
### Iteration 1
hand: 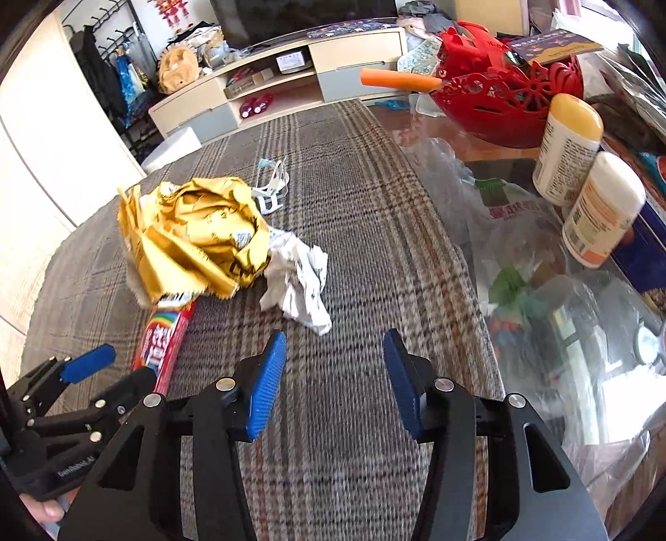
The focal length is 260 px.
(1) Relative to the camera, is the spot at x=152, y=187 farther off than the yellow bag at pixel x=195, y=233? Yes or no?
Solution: Yes.
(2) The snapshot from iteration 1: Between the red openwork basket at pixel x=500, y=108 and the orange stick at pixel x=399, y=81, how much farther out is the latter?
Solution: 5.5 cm.
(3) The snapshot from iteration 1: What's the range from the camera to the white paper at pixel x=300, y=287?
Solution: 13.9 cm.

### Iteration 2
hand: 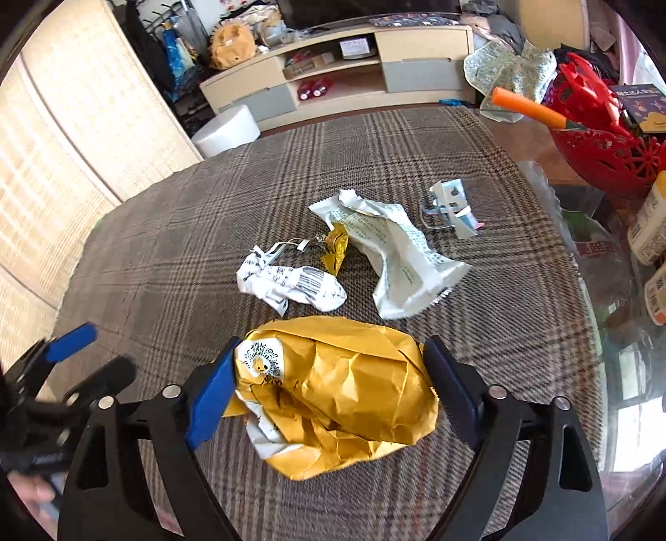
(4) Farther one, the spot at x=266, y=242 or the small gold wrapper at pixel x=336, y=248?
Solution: The spot at x=266, y=242.
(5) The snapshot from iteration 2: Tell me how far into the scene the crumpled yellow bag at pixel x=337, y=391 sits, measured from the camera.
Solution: 8.9 cm.
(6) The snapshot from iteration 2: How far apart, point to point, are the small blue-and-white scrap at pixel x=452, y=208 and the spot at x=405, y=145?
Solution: 14.7 cm.

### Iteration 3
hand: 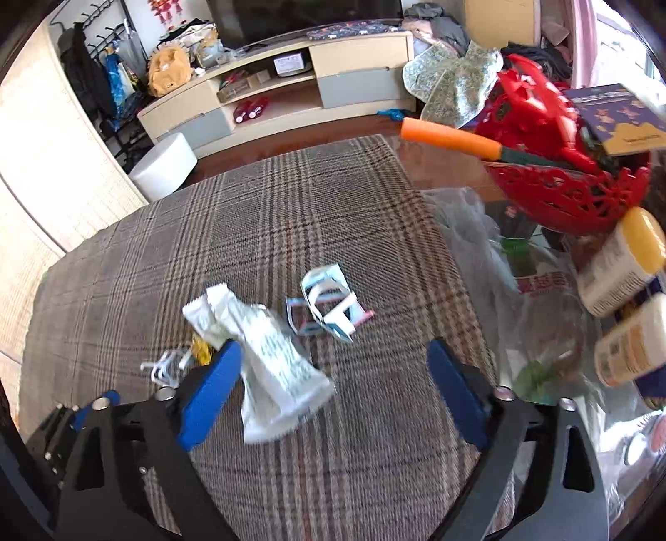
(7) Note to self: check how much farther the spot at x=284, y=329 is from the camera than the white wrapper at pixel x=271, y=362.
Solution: 2.9 cm.
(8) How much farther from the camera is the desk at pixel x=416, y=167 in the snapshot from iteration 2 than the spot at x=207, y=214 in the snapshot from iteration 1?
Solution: 11.9 cm.
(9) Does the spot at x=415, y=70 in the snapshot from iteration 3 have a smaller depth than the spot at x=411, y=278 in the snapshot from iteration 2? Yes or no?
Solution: No.
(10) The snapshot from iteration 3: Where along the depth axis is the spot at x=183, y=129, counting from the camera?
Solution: 106.4 cm.
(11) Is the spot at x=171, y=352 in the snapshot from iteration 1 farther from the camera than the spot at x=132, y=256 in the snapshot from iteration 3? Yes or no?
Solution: No.
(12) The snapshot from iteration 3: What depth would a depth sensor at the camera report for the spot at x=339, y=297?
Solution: 18.6 cm.
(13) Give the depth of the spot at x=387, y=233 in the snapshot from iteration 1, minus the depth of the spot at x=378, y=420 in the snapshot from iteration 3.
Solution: 4.1 cm.
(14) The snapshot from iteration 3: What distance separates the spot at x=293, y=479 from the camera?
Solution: 12.7 cm.
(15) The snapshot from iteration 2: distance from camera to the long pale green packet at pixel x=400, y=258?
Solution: 17.0 cm.
